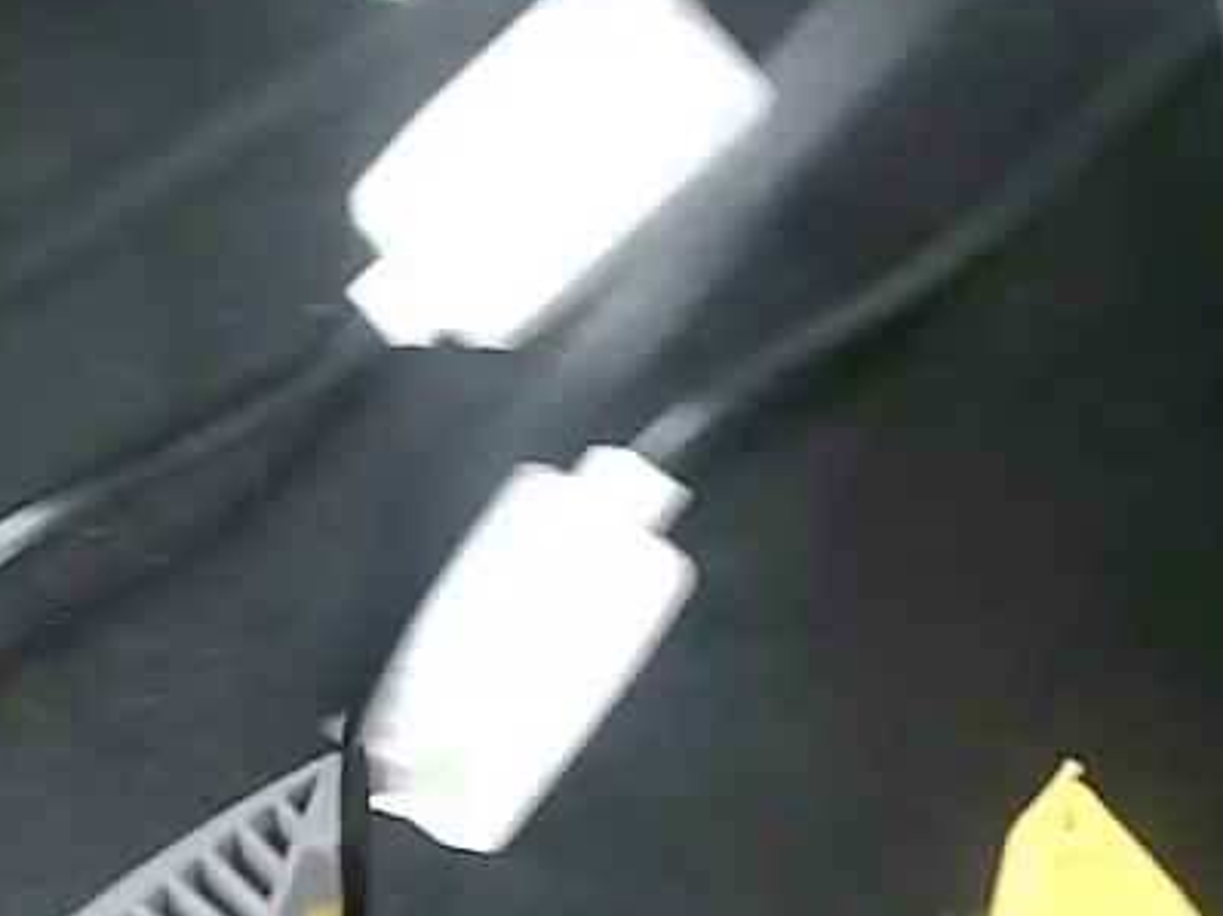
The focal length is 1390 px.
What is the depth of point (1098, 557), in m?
0.195
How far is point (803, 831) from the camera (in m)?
0.200
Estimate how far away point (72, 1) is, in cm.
20.7
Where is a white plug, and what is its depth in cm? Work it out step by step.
Pixel: (526, 647)
Edges: (402, 819), (651, 464)
Size in pixels = sqrt((651 - 402)^2 + (819 - 464)^2) = 434 px
Actual size: about 5.9 cm
Depth = focal length * actual size / size in pixels = 1390 * 5.9 / 434 = 18.9 cm
